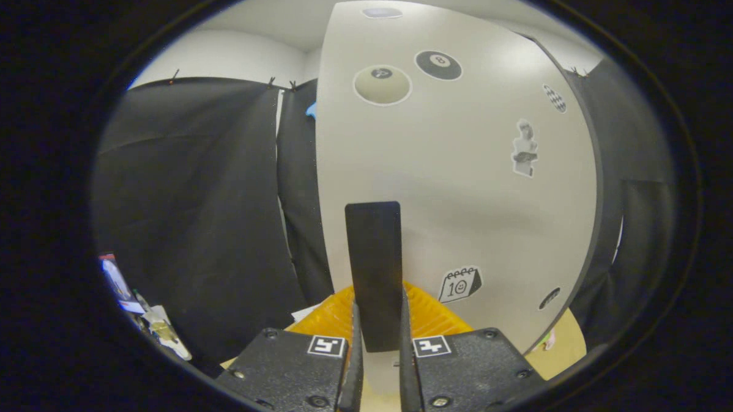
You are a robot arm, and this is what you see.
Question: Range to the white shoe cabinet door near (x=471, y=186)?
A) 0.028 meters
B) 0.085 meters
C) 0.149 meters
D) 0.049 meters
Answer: C

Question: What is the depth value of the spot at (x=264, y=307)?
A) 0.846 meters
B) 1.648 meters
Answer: A

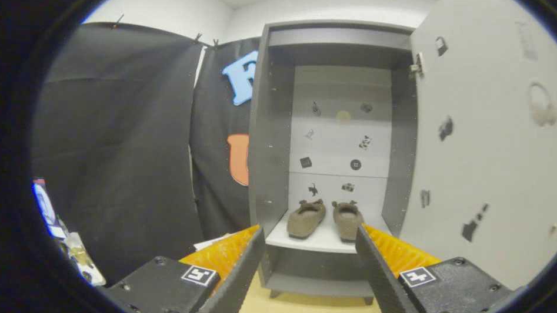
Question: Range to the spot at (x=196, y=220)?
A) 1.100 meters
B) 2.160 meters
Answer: A

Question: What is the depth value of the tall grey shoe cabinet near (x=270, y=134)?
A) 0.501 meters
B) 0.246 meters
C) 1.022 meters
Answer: A

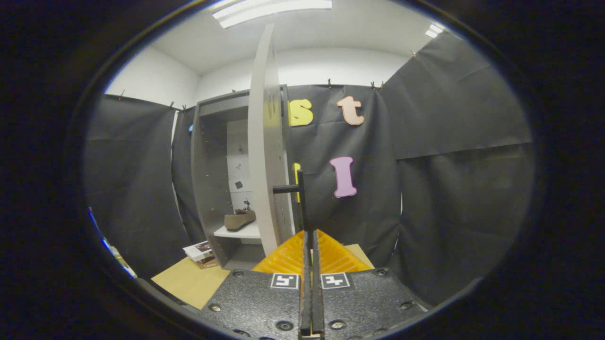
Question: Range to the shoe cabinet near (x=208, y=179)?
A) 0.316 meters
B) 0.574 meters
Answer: B

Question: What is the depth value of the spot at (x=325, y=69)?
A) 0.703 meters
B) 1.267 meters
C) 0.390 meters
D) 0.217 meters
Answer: B

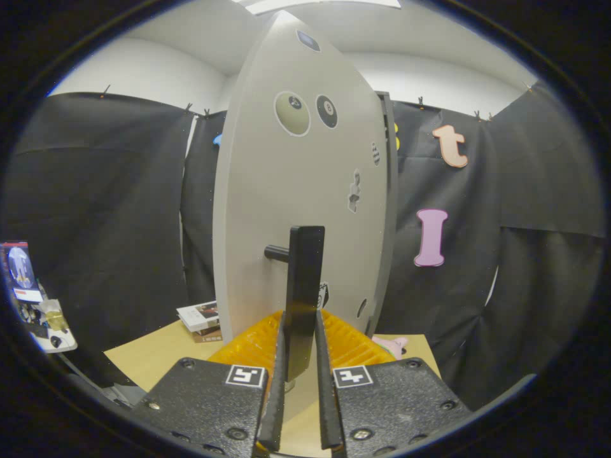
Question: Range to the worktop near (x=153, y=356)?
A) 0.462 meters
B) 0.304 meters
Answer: A

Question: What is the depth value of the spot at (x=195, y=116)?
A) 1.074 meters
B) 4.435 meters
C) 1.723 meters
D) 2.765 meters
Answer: A

